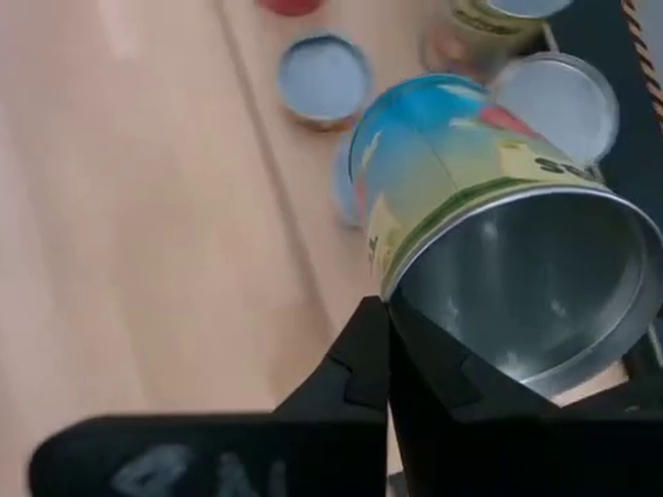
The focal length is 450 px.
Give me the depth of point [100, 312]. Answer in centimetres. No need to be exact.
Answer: About 35 centimetres.
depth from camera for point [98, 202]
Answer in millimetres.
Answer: About 361 millimetres.
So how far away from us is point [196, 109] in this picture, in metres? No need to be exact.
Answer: About 0.37 metres.
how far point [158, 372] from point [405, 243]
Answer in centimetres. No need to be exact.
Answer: About 31 centimetres.
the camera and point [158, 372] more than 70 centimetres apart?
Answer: No.
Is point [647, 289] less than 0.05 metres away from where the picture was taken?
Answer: No.
